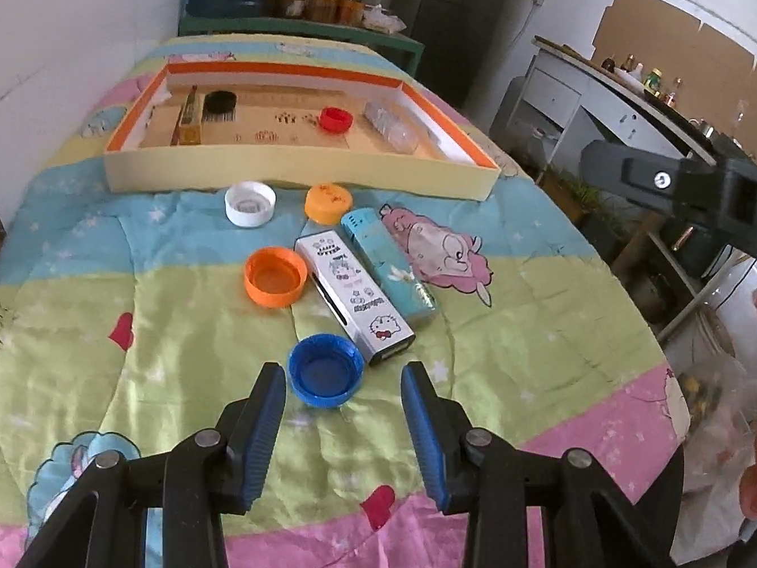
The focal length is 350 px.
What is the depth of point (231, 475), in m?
0.068
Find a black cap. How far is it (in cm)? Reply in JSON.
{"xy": [220, 102], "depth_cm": 27.1}
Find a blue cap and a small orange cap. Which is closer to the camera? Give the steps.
Blue cap: pixel (326, 370), depth: about 14.4 cm
Small orange cap: pixel (329, 203), depth: about 20.7 cm
Comparison: 14.4 < 20.7
Answer: blue cap
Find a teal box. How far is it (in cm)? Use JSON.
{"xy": [388, 267], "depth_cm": 18.4}
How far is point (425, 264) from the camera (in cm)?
20.7
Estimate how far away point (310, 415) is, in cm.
13.1
